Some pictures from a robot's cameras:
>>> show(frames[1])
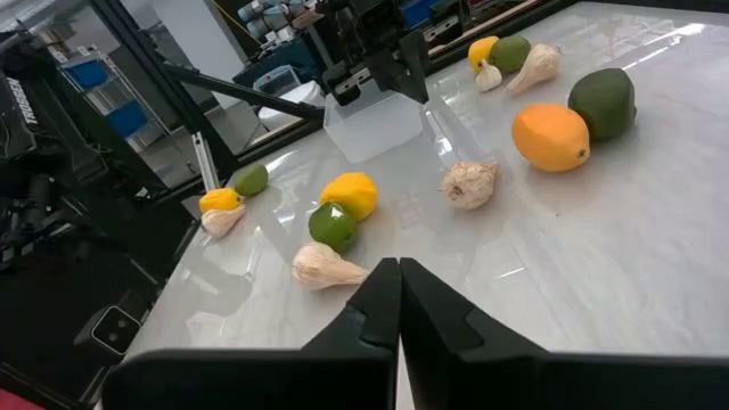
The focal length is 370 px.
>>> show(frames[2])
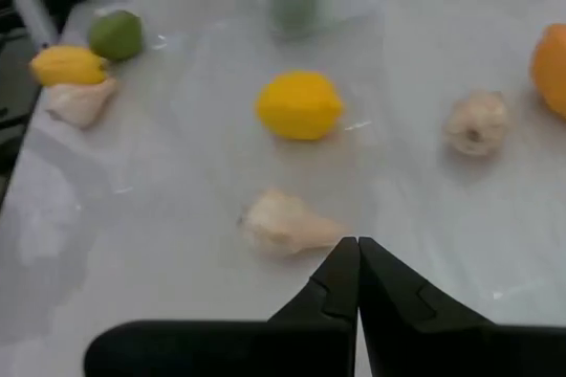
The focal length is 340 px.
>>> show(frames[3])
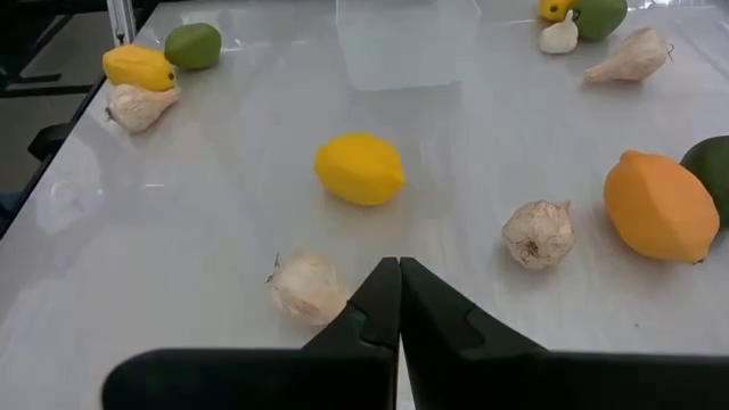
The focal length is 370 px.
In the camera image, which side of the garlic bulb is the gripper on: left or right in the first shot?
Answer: Left.
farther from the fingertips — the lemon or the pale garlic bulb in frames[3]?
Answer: The lemon.
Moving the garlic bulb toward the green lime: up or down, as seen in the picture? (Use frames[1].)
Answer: Down.
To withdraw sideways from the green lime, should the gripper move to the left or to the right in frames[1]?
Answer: Right.
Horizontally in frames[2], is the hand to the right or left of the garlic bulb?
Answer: Right.
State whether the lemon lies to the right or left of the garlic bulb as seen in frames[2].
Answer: Right.
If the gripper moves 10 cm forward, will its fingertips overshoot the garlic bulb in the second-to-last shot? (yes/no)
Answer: No.
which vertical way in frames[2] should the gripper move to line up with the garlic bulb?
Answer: Up.
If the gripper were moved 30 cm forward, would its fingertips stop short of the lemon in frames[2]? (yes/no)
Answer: No.
